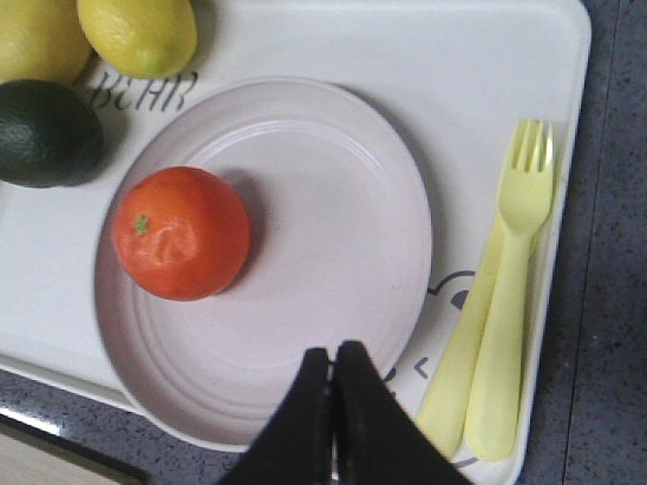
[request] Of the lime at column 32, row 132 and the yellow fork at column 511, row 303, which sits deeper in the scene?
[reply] lime
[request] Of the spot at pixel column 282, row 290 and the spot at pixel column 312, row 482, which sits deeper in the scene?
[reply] spot at pixel column 282, row 290
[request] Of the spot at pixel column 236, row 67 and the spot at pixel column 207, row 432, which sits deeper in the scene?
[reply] spot at pixel column 236, row 67
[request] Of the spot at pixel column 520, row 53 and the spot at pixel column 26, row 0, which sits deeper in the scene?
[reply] spot at pixel column 26, row 0
